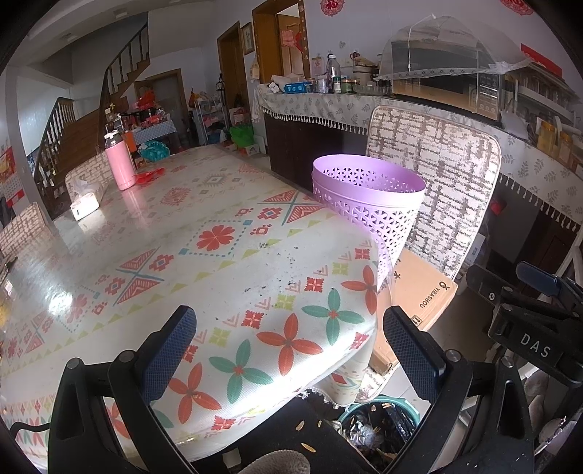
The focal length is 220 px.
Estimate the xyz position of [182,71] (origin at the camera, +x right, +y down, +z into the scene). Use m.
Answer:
(-2.317, -3.656, 3.322)

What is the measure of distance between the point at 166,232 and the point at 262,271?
0.19 m

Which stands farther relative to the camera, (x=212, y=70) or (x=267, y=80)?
(x=212, y=70)

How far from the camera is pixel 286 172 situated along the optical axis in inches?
71.07

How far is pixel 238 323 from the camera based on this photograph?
0.616 feet

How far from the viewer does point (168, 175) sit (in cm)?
54.2

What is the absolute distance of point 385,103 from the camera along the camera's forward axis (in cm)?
78.5

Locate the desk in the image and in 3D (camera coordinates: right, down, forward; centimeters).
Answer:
(153, 233), at (-22.3, -1.5, 31.7)

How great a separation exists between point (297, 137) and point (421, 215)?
123.9cm

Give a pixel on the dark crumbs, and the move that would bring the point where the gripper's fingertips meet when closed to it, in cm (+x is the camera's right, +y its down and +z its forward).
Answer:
(291,262), offset (0.1, -1.3, 11.2)

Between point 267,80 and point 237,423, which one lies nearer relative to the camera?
point 237,423

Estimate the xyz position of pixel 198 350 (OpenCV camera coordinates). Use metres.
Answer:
(-0.080, 0.094, 0.166)

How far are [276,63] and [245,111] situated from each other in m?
1.16

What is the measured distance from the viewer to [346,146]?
1800 mm

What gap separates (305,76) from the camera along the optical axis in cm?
170.8

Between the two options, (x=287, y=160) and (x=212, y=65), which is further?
(x=212, y=65)

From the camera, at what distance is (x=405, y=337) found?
8.1 cm

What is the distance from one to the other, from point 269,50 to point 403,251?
2.94m

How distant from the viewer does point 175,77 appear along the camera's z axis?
3334 millimetres
